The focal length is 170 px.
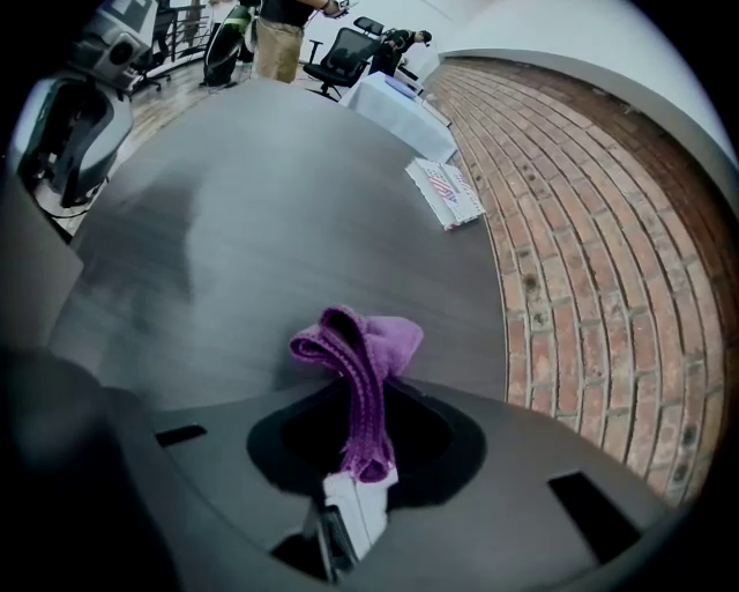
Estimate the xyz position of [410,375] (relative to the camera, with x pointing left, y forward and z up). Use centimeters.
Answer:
(-5.6, 20.8, -10.6)

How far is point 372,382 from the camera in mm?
93

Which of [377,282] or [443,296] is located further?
[443,296]

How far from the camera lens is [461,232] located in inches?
15.25

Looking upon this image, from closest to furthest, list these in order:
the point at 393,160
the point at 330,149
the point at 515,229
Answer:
the point at 330,149 < the point at 393,160 < the point at 515,229

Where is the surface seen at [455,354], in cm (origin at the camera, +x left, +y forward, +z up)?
(-14.7, 26.2, -10.2)

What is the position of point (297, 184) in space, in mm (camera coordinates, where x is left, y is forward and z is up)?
(92, 200, 144)

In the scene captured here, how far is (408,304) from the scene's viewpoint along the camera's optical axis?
23.6cm

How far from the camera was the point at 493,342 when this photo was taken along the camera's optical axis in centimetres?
33.9

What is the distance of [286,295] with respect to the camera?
0.534 feet

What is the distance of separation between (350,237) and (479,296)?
316 mm

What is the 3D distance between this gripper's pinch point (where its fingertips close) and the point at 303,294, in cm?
10.1

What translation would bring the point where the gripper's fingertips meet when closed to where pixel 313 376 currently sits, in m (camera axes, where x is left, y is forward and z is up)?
(0.044, 0.048, -0.027)

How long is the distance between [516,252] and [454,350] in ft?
1.269

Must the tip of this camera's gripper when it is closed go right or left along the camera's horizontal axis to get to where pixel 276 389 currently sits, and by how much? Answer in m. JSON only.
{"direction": "left", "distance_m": 0.074}

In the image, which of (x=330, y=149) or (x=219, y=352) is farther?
(x=330, y=149)

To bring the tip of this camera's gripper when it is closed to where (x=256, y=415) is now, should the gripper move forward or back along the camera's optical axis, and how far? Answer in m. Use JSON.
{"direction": "back", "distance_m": 0.057}

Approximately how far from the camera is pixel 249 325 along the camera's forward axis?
13.9 cm

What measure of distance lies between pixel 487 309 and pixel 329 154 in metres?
0.454

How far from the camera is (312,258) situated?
0.609ft

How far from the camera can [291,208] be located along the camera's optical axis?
18.8 cm

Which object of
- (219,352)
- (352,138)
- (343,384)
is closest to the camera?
(343,384)

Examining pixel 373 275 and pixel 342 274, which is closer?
pixel 342 274

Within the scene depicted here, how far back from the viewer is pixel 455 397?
0.065 meters

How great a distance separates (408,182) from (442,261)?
0.189m

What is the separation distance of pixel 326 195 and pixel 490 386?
1.529ft

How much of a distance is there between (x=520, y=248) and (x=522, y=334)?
24.7 cm
